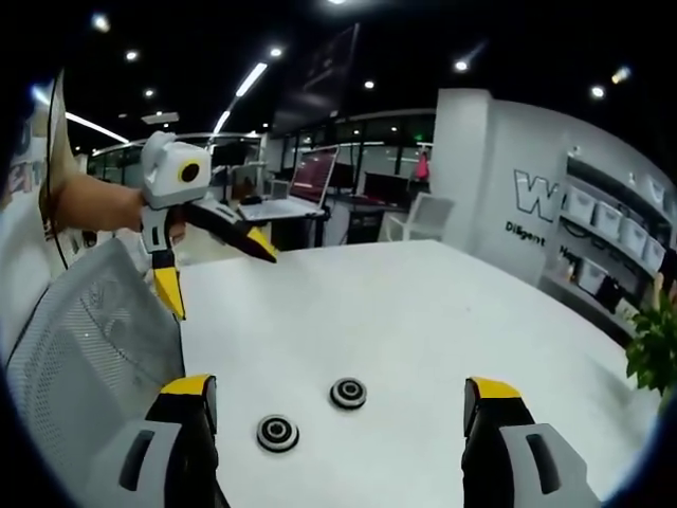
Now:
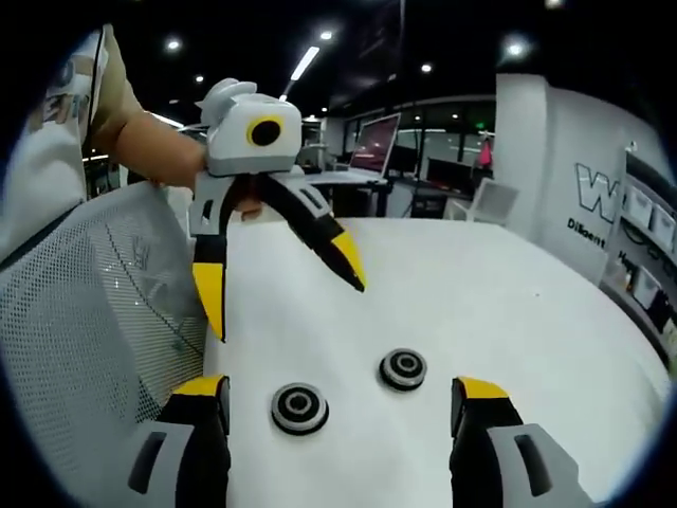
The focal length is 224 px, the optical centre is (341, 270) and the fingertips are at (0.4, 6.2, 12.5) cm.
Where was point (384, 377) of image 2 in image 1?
[334, 400]
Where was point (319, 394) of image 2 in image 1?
[290, 420]
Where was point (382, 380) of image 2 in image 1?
[333, 403]
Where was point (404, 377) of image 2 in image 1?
[349, 400]
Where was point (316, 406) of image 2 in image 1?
[290, 431]
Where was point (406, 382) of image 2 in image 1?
[352, 403]
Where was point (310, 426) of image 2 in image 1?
[287, 445]
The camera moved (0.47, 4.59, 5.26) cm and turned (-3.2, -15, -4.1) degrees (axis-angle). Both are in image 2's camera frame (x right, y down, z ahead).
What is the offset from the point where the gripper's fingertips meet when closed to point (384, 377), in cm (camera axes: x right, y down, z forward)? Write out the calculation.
Same point in image 1: (334, 400)
Lens distortion: too large to triangulate
Depth ~ 18.0 cm
Right of the camera ~ 3.8 cm
Down from the camera ~ 9.5 cm
Offset = (right, down, depth) - fingertips = (3.8, 9.5, 18.0) - (0.4, 6.2, 12.5) = (3.4, 3.3, 5.5) cm
Would the fingertips close on that exact spot? no
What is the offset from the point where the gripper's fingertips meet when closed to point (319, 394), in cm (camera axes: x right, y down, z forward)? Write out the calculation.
Same point in image 1: (290, 420)
Lens distortion: too large to triangulate
Depth ~ 15.3 cm
Right of the camera ~ -1.6 cm
Down from the camera ~ 9.5 cm
Offset = (right, down, depth) - fingertips = (-1.6, 9.5, 15.3) - (0.4, 6.2, 12.5) = (-2.0, 3.3, 2.8) cm
Would the fingertips close on that exact spot? no
